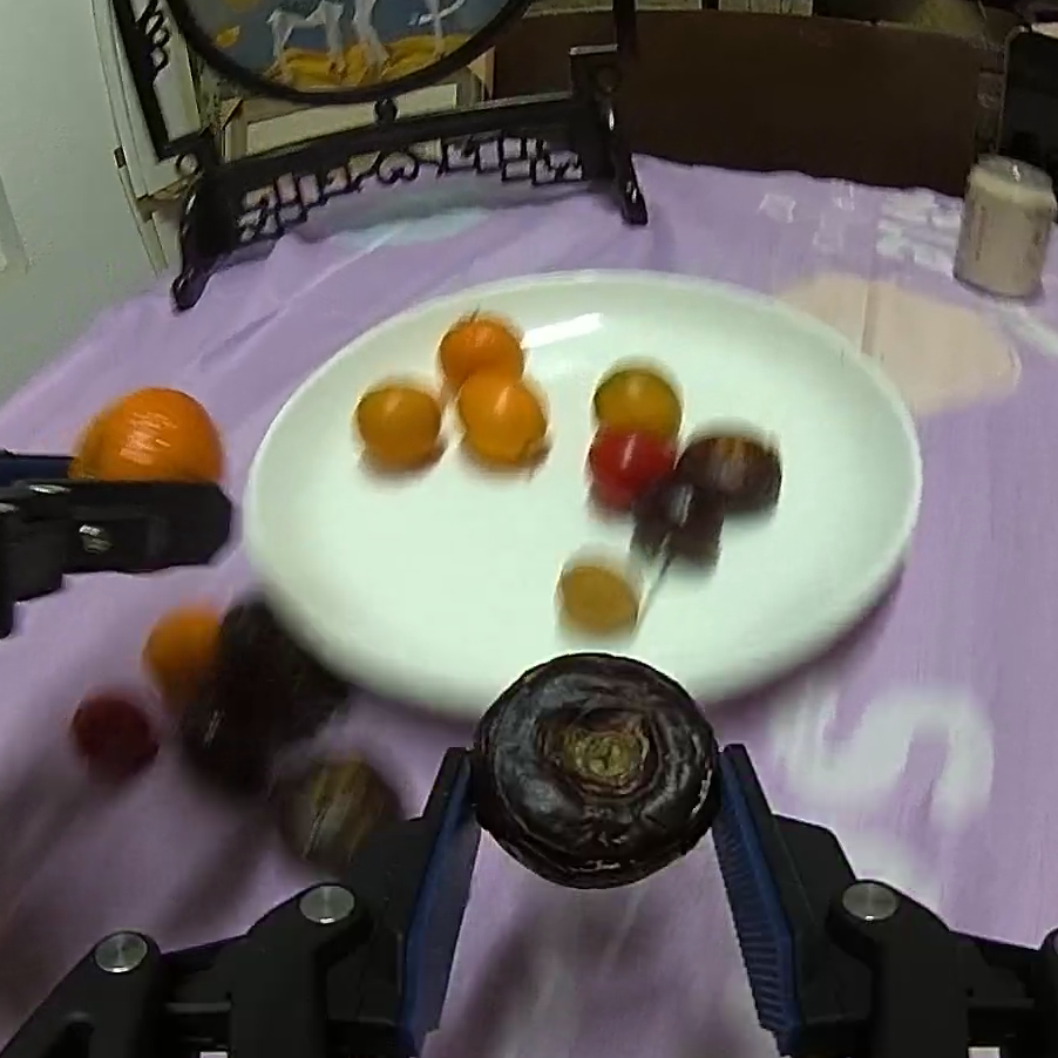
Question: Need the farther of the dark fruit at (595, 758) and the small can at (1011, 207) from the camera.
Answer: small can

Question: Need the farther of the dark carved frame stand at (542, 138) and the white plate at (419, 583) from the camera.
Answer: dark carved frame stand

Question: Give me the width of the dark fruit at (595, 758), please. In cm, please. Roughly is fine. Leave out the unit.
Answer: 4

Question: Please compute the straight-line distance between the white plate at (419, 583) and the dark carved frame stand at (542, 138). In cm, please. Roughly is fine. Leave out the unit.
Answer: 45

